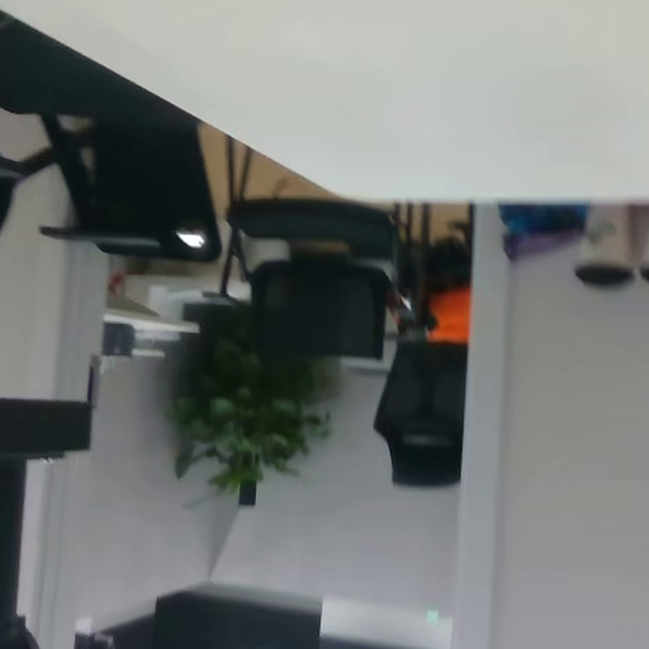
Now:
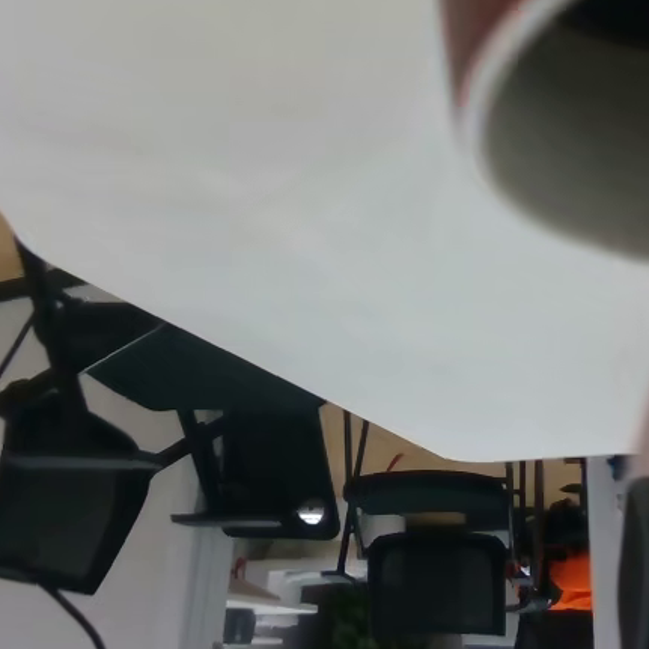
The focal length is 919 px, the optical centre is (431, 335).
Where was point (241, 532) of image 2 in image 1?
[116, 249]
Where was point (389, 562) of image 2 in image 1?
[273, 285]
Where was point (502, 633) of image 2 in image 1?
[380, 356]
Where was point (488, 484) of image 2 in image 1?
[375, 216]
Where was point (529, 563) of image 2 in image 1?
[410, 295]
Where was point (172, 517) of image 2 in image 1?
[40, 229]
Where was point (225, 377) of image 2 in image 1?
[93, 81]
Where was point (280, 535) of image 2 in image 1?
[158, 254]
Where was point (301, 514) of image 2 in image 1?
[181, 234]
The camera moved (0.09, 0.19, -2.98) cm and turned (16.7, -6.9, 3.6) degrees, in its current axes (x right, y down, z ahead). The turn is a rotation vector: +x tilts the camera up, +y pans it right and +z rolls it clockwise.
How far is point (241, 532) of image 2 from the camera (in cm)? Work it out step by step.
Same point in image 1: (116, 249)
Lens distortion: small
With the camera's turn undone = (116, 249) rotated by (-16.7, 6.9, -3.6) degrees = (235, 534)
Disparity in x = 235 - 241 = -6 px, too small to triangulate
Depth by eye ~ 168.5 cm
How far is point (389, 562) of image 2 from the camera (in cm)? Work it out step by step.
Same point in image 1: (273, 285)
Lens distortion: small
With the camera's turn undone = (273, 285) rotated by (-16.7, 6.9, -3.6) degrees = (389, 563)
Disparity in y = 563 - 562 = 1 px, too small to triangulate
Depth by eye ~ 252.2 cm
